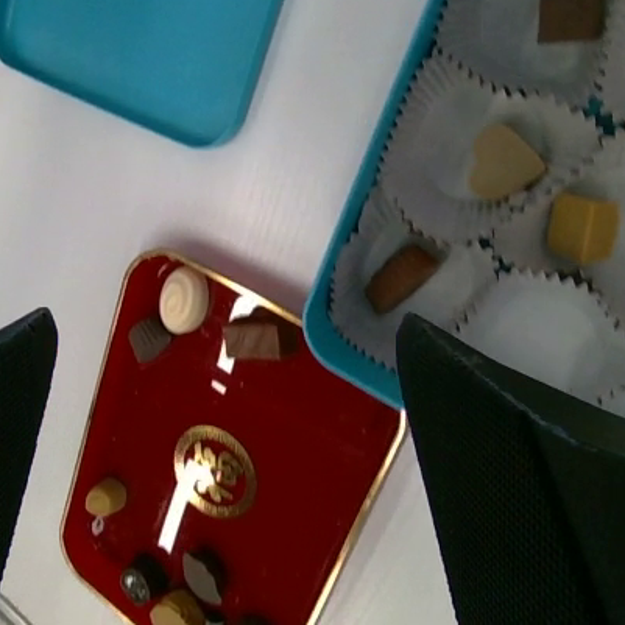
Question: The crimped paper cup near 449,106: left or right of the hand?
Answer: Right.

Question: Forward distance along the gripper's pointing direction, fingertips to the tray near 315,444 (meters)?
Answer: ~0.043 m.

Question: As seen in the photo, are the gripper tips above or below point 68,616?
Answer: Above.

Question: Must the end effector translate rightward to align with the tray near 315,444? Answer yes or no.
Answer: Yes.

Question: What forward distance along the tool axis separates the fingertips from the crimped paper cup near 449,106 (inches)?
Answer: ~4.8 in.

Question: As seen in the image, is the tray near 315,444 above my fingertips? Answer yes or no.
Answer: No.

